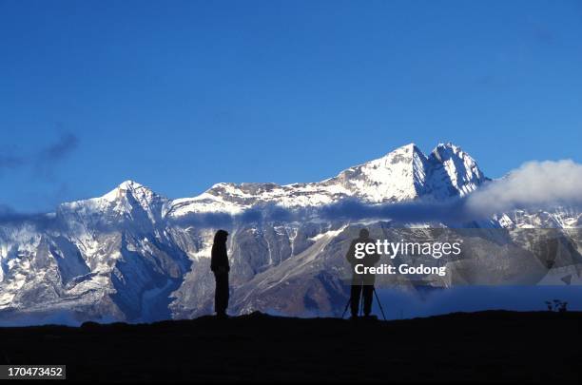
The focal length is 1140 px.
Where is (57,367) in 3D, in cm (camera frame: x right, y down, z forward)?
(-555, 416, 2714)

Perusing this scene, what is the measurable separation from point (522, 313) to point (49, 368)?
18.9 meters

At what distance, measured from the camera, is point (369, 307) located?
40.5 metres

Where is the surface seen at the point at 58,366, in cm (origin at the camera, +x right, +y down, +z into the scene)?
(-558, 418, 2738)

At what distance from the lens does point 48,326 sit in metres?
41.7

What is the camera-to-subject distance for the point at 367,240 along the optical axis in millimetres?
41000

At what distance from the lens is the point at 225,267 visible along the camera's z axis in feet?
133

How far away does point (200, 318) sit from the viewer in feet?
129

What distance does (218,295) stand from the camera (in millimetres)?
40469

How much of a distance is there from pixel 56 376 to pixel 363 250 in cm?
1702

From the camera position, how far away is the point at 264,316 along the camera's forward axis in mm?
38688

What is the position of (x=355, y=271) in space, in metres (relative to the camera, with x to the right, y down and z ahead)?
(2.31, 2.84, 41.00)

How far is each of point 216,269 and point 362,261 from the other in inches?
205

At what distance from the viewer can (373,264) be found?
41188mm

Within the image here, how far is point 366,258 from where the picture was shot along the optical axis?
40719 mm

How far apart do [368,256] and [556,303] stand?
851cm
